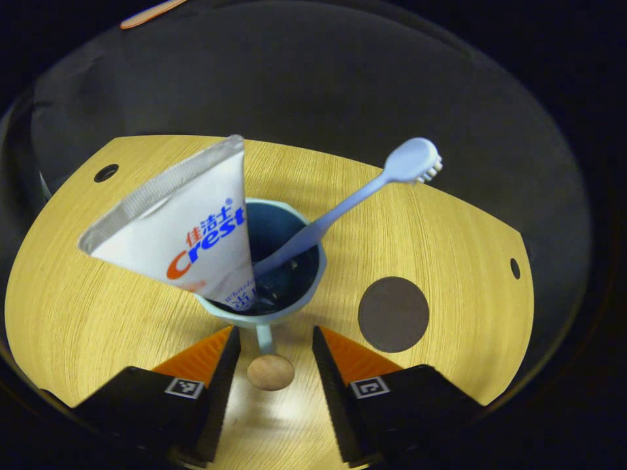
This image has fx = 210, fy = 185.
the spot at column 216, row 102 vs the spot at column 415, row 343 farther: the spot at column 216, row 102
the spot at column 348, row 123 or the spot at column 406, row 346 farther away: the spot at column 348, row 123
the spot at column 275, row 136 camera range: 32.3 cm
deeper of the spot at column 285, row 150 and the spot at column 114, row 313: the spot at column 285, row 150
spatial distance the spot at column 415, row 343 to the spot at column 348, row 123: 35.2 cm
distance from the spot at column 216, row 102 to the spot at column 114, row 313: 38.3 cm
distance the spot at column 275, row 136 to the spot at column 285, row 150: 3.5 cm
